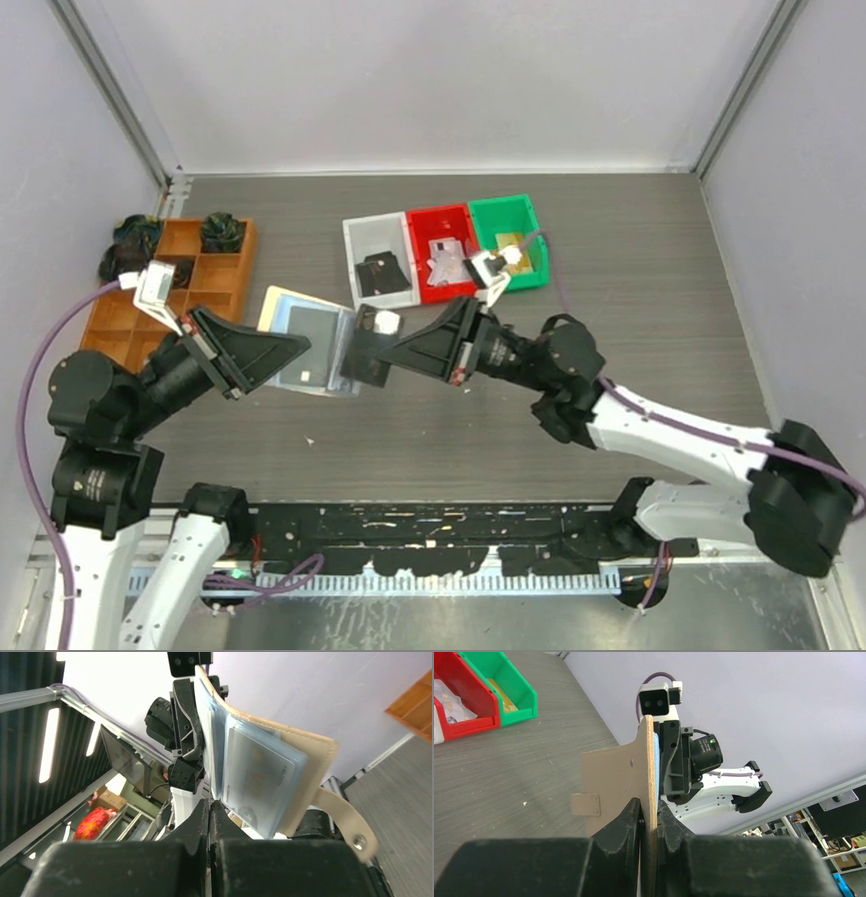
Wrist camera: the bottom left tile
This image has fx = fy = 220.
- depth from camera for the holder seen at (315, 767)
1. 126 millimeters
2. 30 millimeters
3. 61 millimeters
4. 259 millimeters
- 1
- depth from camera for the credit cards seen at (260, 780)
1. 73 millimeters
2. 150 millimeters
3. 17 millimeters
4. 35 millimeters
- 2
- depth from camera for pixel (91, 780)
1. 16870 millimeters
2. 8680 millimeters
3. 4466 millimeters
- 3
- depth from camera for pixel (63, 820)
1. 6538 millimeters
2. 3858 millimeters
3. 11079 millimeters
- 2
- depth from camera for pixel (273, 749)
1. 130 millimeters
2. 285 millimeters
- 1
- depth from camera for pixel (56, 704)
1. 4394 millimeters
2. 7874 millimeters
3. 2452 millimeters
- 3
